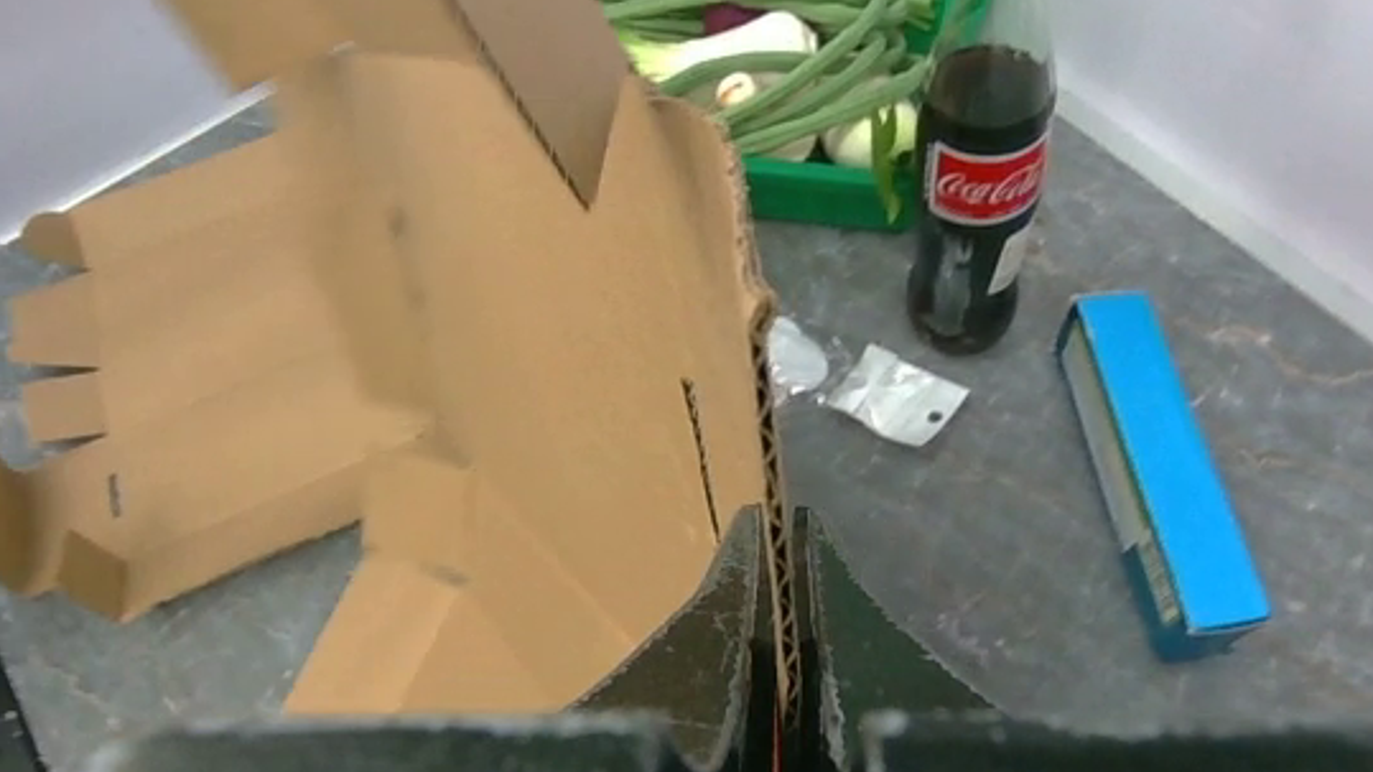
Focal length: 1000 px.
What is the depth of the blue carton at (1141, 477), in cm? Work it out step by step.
Actual size ≈ 5.8 cm
Endpoints: (1101, 491), (1209, 454)
Apparent size = √((1209 - 1101)² + (491 - 454)²) = 114 px
Depth = focal length × actual size / apparent size = 1000 × 5.8 / 114 = 50.9 cm
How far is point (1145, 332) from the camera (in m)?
0.526
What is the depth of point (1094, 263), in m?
0.612
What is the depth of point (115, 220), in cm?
67.4
